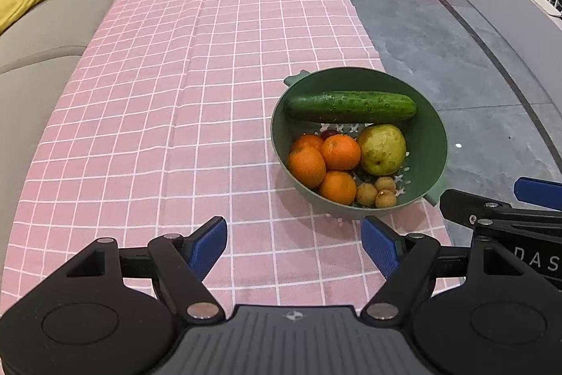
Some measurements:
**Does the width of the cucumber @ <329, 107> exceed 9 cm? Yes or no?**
No.

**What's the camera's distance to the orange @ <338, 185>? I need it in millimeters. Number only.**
332

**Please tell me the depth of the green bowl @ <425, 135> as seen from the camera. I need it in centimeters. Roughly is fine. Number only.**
35

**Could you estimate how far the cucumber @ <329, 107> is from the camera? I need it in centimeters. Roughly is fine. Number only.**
34

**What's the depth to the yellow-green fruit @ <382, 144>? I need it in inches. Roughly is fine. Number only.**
13

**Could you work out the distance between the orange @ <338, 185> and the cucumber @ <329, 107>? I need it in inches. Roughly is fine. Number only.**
3

